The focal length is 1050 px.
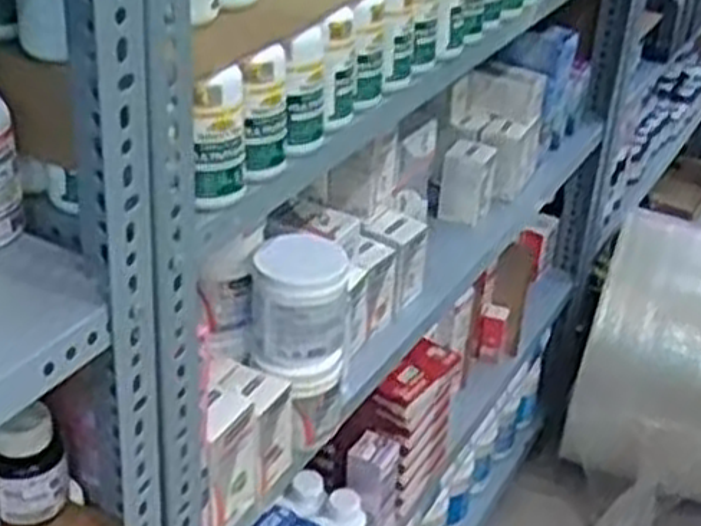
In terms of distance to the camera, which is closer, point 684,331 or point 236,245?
point 236,245

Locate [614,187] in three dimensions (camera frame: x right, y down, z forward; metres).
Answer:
(0.515, -0.148, 2.019)

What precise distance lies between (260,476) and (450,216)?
0.578 metres

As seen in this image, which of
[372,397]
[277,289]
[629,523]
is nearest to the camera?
[277,289]

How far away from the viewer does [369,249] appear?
115.2 cm

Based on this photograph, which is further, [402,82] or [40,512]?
[402,82]

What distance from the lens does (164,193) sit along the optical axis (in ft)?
2.226

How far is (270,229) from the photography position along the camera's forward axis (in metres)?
1.030

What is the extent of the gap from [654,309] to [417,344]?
66.9 cm

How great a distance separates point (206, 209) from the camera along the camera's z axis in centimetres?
73.7

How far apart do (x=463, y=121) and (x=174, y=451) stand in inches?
32.81

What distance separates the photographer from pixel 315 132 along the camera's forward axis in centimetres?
82.9

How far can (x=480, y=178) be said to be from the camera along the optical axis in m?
1.404

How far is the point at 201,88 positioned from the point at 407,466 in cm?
76.3

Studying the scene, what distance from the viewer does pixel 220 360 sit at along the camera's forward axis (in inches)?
38.76

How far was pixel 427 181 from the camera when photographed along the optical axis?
133.9 centimetres

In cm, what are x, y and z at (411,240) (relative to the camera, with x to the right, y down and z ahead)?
(7.0, -2.5, 119.0)

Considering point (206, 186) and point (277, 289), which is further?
point (277, 289)

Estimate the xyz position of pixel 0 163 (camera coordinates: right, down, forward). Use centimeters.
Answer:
(-21.7, -6.2, 67.4)

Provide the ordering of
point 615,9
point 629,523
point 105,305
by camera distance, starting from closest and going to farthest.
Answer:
1. point 105,305
2. point 615,9
3. point 629,523

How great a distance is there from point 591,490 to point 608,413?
0.733 ft

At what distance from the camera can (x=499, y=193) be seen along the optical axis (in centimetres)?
145.3

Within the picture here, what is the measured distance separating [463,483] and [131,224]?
1181 mm
